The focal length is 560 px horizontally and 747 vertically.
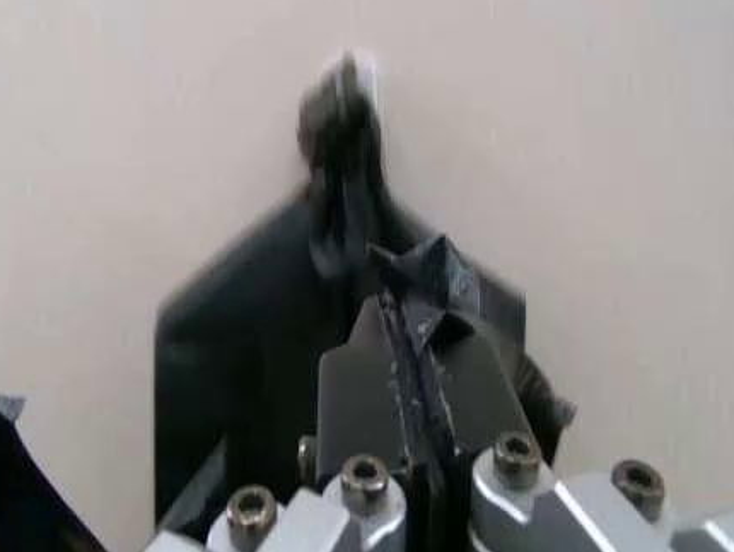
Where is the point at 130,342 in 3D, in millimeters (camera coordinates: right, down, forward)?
(-250, 53, 565)

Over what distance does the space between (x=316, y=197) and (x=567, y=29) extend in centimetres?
23.3

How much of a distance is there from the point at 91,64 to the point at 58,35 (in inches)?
2.05

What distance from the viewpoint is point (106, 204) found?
0.58 meters

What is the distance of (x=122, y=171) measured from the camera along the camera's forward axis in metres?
0.57

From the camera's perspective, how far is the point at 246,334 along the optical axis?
0.46 metres

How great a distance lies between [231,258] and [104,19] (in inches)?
11.14

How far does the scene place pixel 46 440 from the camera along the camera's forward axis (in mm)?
583

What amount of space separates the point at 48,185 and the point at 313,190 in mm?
327

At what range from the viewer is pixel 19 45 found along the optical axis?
611 millimetres

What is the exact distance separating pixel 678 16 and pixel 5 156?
2.215 feet

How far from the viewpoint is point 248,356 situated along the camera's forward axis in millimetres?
455

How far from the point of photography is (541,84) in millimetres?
483

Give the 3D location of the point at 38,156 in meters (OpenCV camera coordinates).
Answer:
(-0.368, -0.100, 0.599)

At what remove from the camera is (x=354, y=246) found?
0.47 m

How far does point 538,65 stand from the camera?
19.07 inches

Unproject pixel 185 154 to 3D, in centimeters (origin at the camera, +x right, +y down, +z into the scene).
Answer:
(-18.6, -9.2, 55.8)

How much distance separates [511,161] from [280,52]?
0.23 meters
